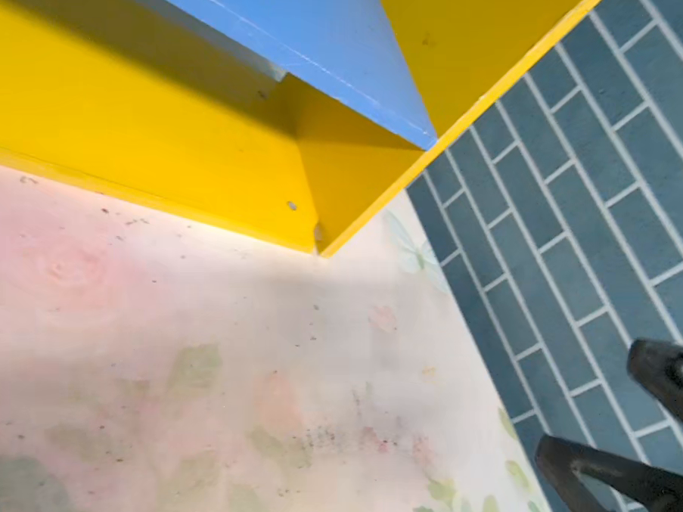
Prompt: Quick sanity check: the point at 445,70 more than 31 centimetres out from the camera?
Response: Yes.

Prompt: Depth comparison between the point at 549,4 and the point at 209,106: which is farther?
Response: It's the point at 209,106.

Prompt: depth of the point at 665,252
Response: Looks like 53.9 centimetres.

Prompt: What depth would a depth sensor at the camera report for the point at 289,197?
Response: Its depth is about 46.7 centimetres.

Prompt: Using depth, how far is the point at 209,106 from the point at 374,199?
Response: It comes to 16.1 centimetres.

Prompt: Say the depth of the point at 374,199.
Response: The camera is 43.7 centimetres from the point at 374,199.

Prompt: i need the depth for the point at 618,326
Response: About 55.8 centimetres.

